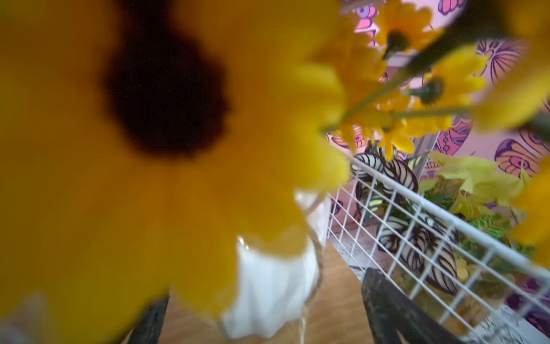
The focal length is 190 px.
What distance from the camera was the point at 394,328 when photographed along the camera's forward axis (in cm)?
7.7

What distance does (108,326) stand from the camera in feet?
0.203

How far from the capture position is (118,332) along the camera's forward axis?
0.063 m

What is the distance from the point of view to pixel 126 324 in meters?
0.066

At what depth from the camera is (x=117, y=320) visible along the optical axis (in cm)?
6.5

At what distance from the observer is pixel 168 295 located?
0.081 m

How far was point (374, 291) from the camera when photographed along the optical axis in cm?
8.5

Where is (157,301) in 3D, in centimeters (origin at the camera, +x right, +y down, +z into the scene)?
(-4.7, 5.4, 8.3)

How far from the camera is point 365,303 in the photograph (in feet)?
0.300

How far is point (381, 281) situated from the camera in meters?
0.081
